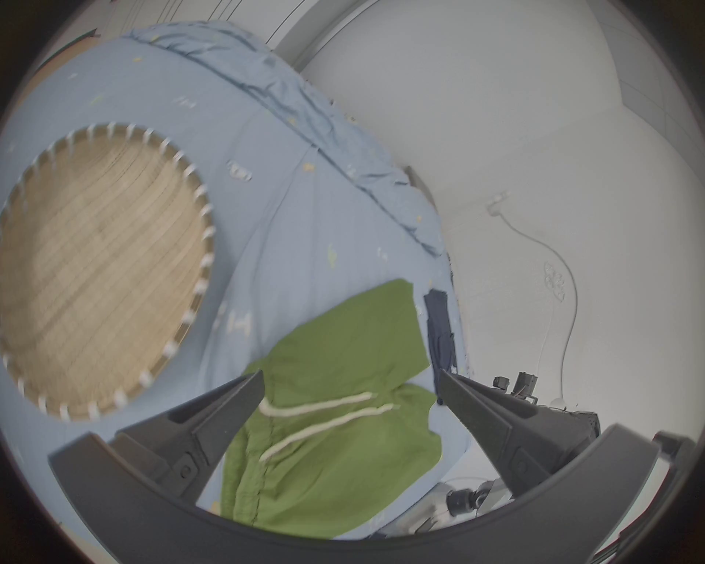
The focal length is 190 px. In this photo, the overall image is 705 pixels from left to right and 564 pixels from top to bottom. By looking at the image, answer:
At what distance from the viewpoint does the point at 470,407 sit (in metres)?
0.063

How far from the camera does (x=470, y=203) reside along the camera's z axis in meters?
1.295

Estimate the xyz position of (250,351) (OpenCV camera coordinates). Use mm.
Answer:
(-127, 85, 212)

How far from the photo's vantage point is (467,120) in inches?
41.60

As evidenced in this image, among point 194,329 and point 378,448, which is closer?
point 194,329

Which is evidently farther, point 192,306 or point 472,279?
point 472,279

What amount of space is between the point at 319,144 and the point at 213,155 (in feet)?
1.076

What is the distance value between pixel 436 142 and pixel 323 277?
1.629 m

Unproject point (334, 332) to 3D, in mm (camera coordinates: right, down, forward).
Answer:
(-28, 75, 282)

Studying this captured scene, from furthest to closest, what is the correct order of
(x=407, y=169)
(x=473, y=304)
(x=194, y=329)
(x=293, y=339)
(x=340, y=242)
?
(x=407, y=169), (x=473, y=304), (x=340, y=242), (x=293, y=339), (x=194, y=329)

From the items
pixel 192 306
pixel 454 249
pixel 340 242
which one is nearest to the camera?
pixel 192 306

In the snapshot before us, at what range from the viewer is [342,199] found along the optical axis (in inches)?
18.87

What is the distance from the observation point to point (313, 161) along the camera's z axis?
443 millimetres

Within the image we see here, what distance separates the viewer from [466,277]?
107.0 centimetres

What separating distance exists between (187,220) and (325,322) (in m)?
0.221

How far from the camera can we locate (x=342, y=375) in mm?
279

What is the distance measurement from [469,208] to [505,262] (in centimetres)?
54.5

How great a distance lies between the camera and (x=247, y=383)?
7.2 cm

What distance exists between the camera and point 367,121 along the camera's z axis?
1.179 m

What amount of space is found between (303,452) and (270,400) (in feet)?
0.278

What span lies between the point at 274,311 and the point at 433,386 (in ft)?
1.720

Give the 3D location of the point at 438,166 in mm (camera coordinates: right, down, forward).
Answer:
(759, -1030, 1441)

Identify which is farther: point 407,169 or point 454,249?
point 407,169
